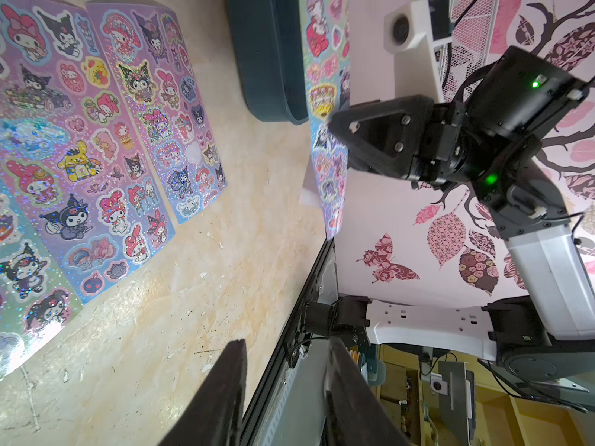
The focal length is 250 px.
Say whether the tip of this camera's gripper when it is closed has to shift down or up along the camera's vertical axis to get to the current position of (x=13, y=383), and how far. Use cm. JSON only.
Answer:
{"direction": "down", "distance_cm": 3.8}

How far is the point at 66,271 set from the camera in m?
0.153

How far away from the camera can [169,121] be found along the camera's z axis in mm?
216

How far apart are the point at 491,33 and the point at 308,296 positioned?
0.639m

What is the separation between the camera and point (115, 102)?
0.575 feet

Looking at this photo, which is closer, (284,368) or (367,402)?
(367,402)

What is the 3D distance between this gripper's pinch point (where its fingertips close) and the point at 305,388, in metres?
0.619

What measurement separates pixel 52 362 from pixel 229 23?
0.351 metres

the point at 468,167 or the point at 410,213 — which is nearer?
the point at 468,167

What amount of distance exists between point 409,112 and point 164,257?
9.70 inches

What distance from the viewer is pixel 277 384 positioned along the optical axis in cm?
46.5

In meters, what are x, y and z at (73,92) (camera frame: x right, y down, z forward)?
(-0.143, -0.077, 0.146)

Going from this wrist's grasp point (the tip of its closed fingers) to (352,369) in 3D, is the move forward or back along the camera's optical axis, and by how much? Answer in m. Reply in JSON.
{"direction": "back", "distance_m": 0.018}

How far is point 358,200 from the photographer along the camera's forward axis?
0.765 meters

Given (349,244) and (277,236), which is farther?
(349,244)

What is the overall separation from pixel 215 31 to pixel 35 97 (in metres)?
0.207

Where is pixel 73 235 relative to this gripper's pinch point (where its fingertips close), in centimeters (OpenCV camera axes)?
(-14.1, -3.9, 5.8)

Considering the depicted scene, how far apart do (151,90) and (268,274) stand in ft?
0.993

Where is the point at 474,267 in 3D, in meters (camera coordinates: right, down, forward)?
(0.494, 0.115, 0.741)

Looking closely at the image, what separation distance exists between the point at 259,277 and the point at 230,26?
0.325 metres

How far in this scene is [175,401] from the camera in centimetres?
24.8

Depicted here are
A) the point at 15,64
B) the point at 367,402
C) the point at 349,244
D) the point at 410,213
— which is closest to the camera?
the point at 367,402

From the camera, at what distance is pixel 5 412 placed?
132 millimetres

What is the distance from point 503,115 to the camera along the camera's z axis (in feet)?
0.792

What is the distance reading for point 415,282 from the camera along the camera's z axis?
0.825 m

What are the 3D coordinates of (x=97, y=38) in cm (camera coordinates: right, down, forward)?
(-14.0, -12.1, 16.1)

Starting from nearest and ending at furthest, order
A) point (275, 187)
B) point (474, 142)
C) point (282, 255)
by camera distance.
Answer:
point (474, 142) → point (275, 187) → point (282, 255)
